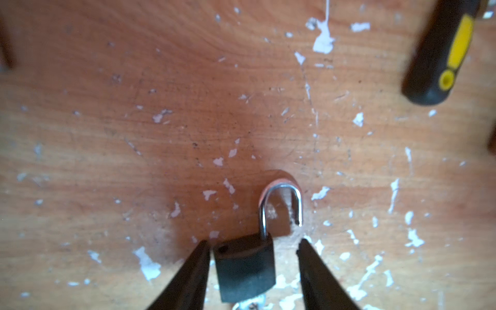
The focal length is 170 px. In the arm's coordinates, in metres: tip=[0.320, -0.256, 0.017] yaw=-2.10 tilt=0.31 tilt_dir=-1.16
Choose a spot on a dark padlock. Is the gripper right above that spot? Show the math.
Dark padlock: pixel (245, 264)
Going straight down, the gripper lands at: (250, 249)
Offset right in the image ≈ -0.003 m
Offset up in the image ≈ -0.004 m
Image right, in the arm's axes = (cos(yaw), sin(yaw)) = (cos(-2.10), sin(-2.10)) = (-0.505, -0.863)
Image up, in the arm's axes = (-sin(yaw), cos(yaw)) = (0.863, -0.505)
Move = offset right × image right + offset up × image up = -0.003 × (-0.505, -0.863) + (-0.004) × (0.863, -0.505) = (-0.002, 0.005) m
New position = tip + move = (0.320, -0.256) + (-0.002, 0.005) = (0.318, -0.251) m
Distance to move = √((-0.002)² + 0.005²) = 0.005 m
Lined up (within 0.02 m)? 0.005 < 0.02, so yes
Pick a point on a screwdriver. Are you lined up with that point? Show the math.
Screwdriver: pixel (431, 76)
Going straight down, the gripper lands at: (250, 249)
Offset right in the image ≈ 0.090 m
Offset up in the image ≈ 0.084 m
Image right, in the arm's axes = (cos(yaw), sin(yaw)) = (cos(-2.10), sin(-2.10)) = (-0.505, -0.863)
Image up, in the arm's axes = (-sin(yaw), cos(yaw)) = (0.863, -0.505)
Move = offset right × image right + offset up × image up = 0.090 × (-0.505, -0.863) + 0.084 × (0.863, -0.505) = (0.027, -0.120) m
New position = tip + move = (0.320, -0.256) + (0.027, -0.120) = (0.347, -0.376) m
Distance to move = √(0.027² + (-0.120)²) = 0.123 m
Lined up (within 0.02 m)? 0.123 ≥ 0.02, so no
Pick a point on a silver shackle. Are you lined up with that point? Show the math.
Silver shackle: pixel (281, 183)
Going straight down, the gripper lands at: (250, 249)
Offset right in the image ≈ 0.019 m
Offset up in the image ≈ 0.032 m
Image right, in the arm's axes = (cos(yaw), sin(yaw)) = (cos(-2.10), sin(-2.10)) = (-0.505, -0.863)
Image up, in the arm's axes = (-sin(yaw), cos(yaw)) = (0.863, -0.505)
Move = offset right × image right + offset up × image up = 0.019 × (-0.505, -0.863) + 0.032 × (0.863, -0.505) = (0.018, -0.033) m
New position = tip + move = (0.320, -0.256) + (0.018, -0.033) = (0.338, -0.289) m
Distance to move = √(0.018² + (-0.033)²) = 0.038 m
Lined up (within 0.02 m)? 0.038 ≥ 0.02, so no
